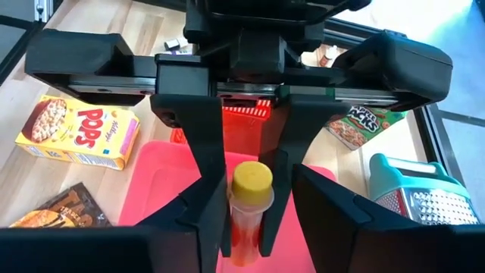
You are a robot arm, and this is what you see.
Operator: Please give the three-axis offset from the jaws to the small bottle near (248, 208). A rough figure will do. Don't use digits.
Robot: Left: one centimetre, down: zero centimetres and back: two centimetres
